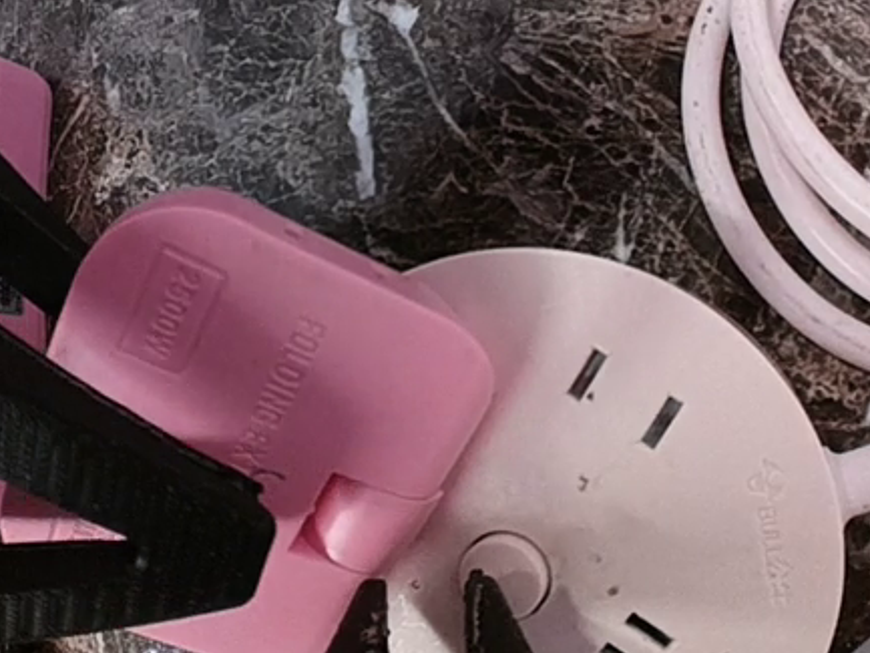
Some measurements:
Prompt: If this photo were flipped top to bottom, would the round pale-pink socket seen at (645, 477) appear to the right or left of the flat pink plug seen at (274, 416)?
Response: right

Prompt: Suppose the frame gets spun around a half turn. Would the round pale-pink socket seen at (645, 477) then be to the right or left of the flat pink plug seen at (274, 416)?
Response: left

